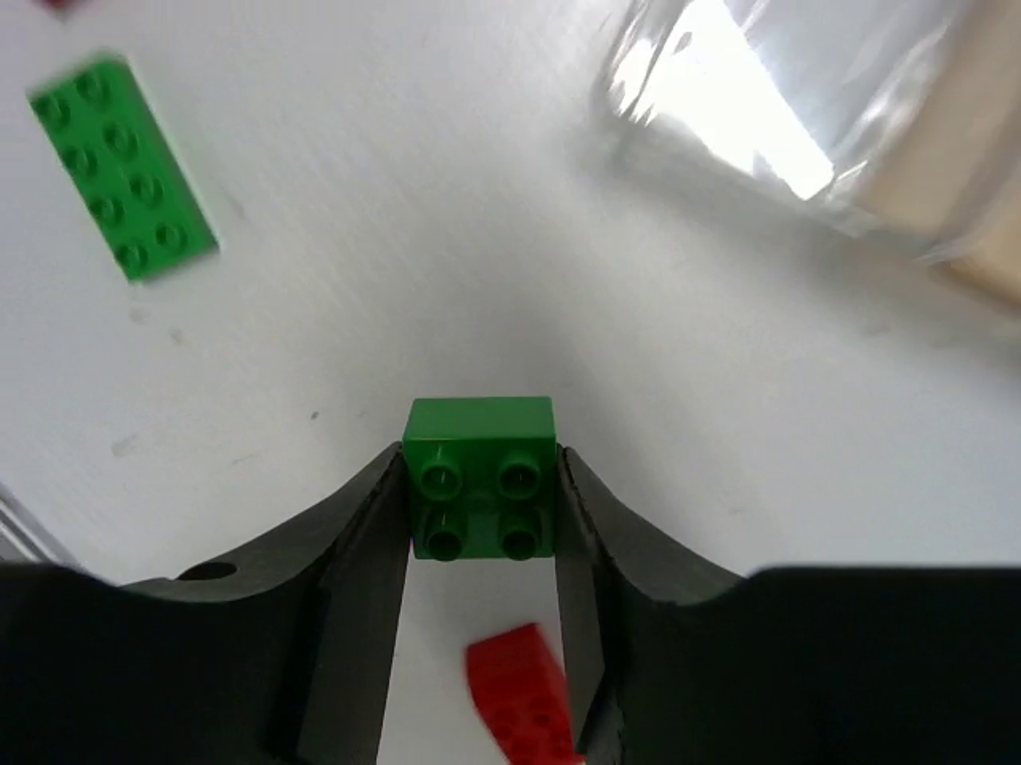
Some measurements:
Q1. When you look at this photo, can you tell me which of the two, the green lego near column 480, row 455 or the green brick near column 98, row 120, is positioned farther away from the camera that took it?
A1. the green brick

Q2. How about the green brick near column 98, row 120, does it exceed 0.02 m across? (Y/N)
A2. Y

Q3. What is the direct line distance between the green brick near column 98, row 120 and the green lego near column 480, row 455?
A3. 17.6 cm

